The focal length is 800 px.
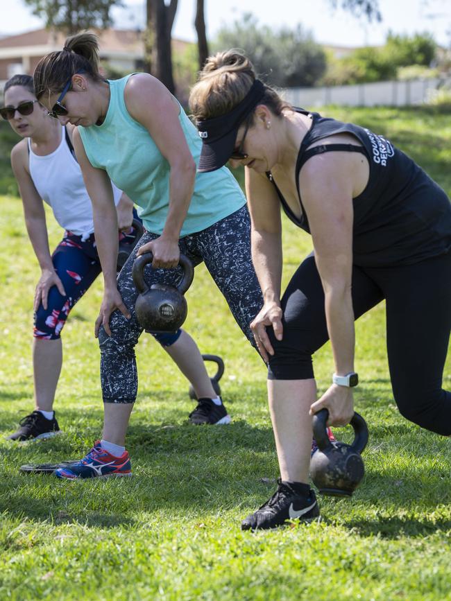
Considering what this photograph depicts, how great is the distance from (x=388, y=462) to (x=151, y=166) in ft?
6.32

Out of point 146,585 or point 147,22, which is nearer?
point 146,585

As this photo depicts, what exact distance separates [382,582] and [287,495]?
2.23ft

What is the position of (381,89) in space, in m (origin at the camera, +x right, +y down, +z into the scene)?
(7.26, -9.86, 37.50)

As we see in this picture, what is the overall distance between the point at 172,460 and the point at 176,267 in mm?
1123

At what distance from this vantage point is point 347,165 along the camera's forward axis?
9.32ft

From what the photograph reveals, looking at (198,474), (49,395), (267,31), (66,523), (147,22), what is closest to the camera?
(66,523)

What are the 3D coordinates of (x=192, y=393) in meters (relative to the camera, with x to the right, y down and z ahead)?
(-0.25, 0.71, 6.12)

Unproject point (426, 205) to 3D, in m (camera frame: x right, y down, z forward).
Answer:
(0.78, -0.37, 3.12)

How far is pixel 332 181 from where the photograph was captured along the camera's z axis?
279cm

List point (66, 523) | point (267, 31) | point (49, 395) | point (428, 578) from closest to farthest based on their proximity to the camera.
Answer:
point (428, 578)
point (66, 523)
point (49, 395)
point (267, 31)

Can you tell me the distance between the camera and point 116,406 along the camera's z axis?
4.17 meters

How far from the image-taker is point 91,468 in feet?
13.5

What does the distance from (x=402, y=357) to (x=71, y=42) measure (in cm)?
225

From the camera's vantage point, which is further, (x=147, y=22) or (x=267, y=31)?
(x=267, y=31)

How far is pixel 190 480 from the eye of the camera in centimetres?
407

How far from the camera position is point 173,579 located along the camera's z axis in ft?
8.61

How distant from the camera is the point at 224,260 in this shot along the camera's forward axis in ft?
13.7

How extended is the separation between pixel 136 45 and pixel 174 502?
55922 millimetres

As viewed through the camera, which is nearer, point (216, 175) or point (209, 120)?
point (209, 120)

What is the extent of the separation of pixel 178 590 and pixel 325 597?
18.0 inches

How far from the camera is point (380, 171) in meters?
3.00

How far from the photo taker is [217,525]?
10.8 ft
